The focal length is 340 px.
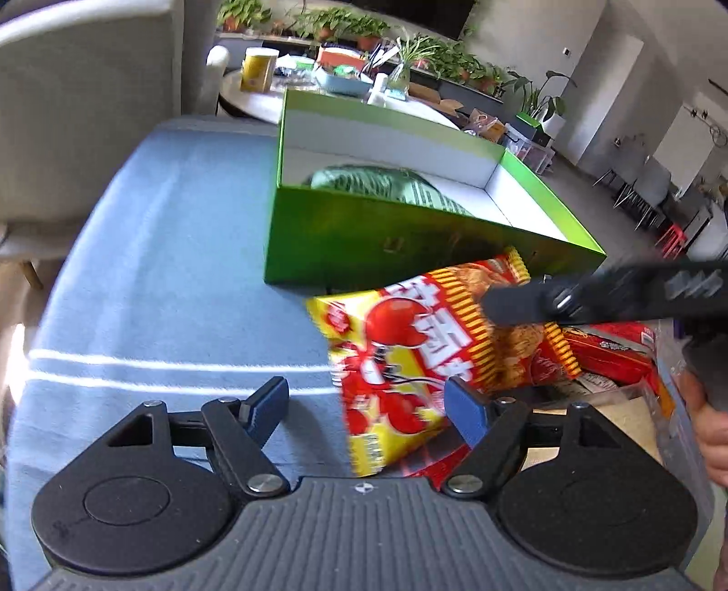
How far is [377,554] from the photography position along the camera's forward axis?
0.042 m

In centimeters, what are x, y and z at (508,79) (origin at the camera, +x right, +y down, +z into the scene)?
(124.1, -192.5, 222.5)

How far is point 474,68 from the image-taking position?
6.624 feet

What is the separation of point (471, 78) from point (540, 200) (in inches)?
97.00

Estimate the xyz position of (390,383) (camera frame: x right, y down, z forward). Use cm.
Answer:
(1.2, 3.4, 14.6)

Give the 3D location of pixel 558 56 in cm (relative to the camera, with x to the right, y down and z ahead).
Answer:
(183.1, -233.7, 213.5)

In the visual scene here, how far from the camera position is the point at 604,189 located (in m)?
3.430

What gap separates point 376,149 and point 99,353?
1.015ft

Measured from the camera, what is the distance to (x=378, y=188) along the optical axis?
0.642ft

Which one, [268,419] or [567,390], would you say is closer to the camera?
[268,419]

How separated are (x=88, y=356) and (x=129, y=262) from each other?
0.219 feet

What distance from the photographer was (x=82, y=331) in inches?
5.17

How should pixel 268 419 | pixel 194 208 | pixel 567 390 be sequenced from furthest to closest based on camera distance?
1. pixel 194 208
2. pixel 567 390
3. pixel 268 419

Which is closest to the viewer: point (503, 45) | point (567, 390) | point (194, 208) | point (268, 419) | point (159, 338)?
point (268, 419)

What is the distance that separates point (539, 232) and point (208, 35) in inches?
20.98

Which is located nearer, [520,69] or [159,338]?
[159,338]

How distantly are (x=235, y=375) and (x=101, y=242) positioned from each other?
0.133 metres

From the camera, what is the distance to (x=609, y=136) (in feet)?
9.917

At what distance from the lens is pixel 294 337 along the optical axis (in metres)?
0.175

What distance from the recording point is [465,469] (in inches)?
2.55

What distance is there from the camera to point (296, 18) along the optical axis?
153.9 centimetres

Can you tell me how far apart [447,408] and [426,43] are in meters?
2.630

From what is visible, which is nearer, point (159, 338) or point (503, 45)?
point (159, 338)
